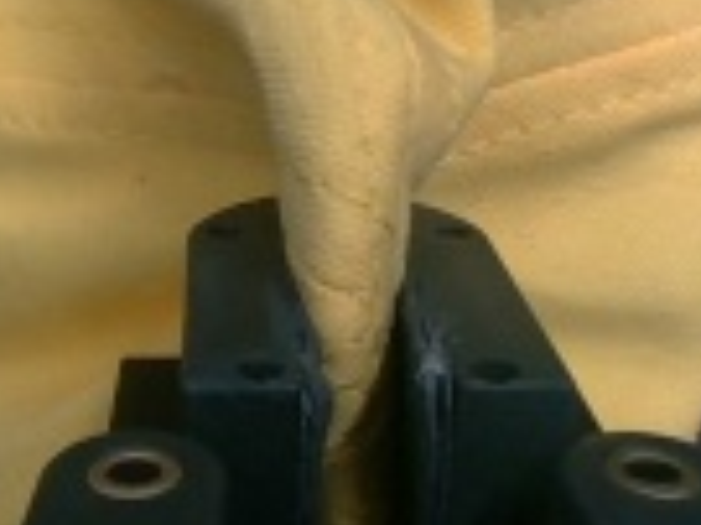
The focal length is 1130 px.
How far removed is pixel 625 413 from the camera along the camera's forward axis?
0.148 meters

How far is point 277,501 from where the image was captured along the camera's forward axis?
0.081 metres

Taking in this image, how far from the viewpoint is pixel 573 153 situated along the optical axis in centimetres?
14.5

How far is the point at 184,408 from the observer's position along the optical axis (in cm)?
8.0

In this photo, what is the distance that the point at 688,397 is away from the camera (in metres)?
0.150

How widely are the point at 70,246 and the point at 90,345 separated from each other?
0.52 inches

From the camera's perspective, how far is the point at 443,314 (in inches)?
3.59

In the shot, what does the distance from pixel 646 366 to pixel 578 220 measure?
0.068ft

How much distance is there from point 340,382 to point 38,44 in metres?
0.059

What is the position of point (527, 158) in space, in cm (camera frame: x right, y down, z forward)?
(2.2, -1.3, 14.5)

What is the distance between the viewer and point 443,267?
100 millimetres

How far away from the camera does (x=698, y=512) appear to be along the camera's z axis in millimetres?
72

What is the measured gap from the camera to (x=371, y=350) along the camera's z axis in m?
0.094

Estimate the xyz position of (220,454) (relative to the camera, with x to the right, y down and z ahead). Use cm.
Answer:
(-0.9, 1.4, 8.0)

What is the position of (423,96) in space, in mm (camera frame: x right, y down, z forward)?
(6, -15, 101)

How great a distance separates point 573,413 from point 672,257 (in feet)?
0.225
